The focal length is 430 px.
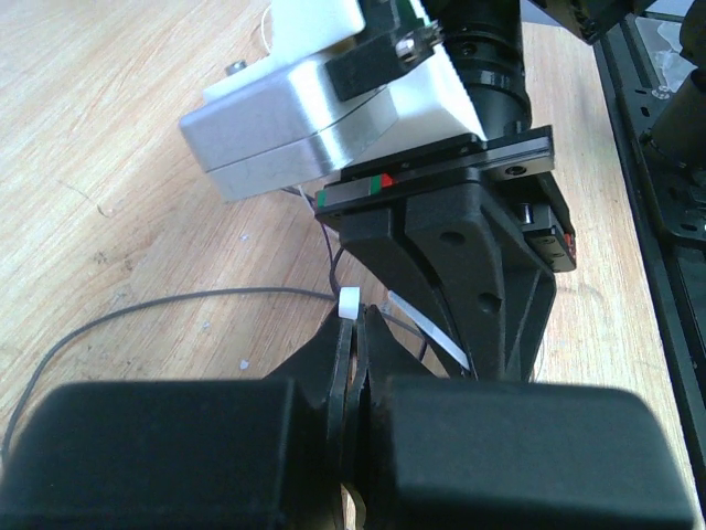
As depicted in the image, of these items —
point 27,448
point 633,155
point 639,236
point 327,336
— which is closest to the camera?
point 27,448

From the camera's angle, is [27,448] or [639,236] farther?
[639,236]

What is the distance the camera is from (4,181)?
31.5 centimetres

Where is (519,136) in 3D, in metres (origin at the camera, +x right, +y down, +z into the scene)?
(0.048, -0.038, 0.124)

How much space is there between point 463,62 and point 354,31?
9.7 centimetres

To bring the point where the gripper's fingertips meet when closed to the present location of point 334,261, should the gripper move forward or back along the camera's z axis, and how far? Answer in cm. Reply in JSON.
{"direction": "forward", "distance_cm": 13.3}

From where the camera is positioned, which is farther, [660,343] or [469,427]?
[660,343]

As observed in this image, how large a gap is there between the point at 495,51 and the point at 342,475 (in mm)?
165

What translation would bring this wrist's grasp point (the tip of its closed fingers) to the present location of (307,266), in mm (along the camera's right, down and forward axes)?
(-24, -18, 130)

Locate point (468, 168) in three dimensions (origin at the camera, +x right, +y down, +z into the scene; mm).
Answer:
(33, -28, 123)

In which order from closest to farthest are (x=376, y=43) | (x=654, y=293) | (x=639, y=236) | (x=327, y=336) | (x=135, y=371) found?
1. (x=376, y=43)
2. (x=327, y=336)
3. (x=135, y=371)
4. (x=654, y=293)
5. (x=639, y=236)

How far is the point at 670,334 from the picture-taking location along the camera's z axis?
0.256 meters

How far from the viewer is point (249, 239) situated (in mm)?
291

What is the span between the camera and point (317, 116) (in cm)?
8.7

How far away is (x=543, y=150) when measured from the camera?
119mm

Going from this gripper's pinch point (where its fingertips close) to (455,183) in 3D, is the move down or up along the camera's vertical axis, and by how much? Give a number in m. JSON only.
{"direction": "up", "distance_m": 0.042}

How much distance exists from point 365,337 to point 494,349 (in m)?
0.070

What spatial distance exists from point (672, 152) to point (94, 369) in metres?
0.429

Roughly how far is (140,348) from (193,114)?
0.182m

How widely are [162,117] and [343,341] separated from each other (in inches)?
13.54

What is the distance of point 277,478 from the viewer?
3.2cm

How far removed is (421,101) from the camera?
11.4 cm

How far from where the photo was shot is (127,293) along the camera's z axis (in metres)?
0.262

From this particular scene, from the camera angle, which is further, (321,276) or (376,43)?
(321,276)

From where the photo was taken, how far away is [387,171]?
0.143 meters

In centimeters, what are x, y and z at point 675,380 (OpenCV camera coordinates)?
(18.3, 6.5, 24.3)

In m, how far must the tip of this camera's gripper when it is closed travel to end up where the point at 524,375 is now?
0.093
